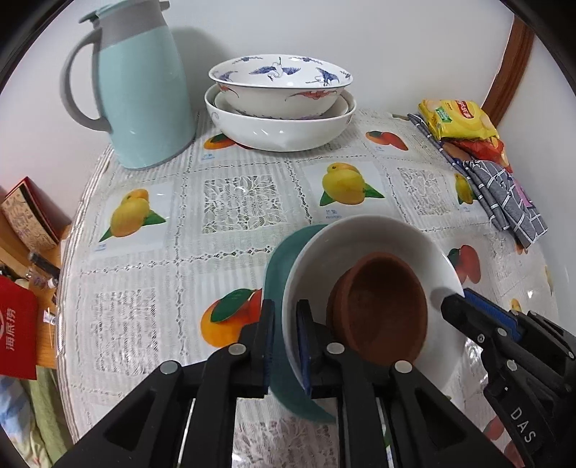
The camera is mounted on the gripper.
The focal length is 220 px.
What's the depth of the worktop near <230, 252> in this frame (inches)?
7.5 inches
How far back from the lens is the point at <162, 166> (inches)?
9.5 inches
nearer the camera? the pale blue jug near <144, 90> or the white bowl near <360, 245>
The white bowl
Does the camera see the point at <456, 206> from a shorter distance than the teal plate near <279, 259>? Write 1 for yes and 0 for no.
0
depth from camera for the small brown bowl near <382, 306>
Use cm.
12.6 centimetres
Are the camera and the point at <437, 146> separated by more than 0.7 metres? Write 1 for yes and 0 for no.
0
